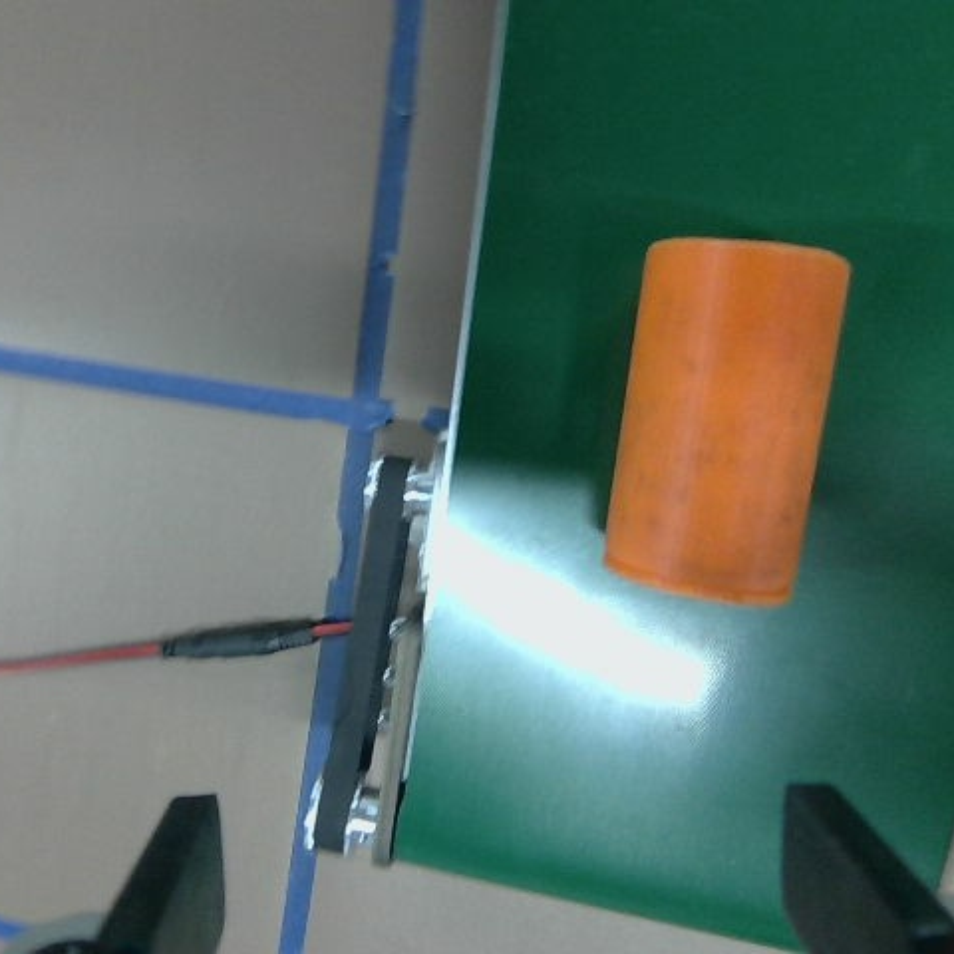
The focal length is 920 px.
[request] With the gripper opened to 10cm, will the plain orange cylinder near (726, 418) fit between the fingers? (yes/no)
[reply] Yes
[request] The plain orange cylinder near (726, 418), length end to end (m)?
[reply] I'd say 0.08m.
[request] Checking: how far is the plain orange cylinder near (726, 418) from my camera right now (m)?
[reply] Close to 0.22m.
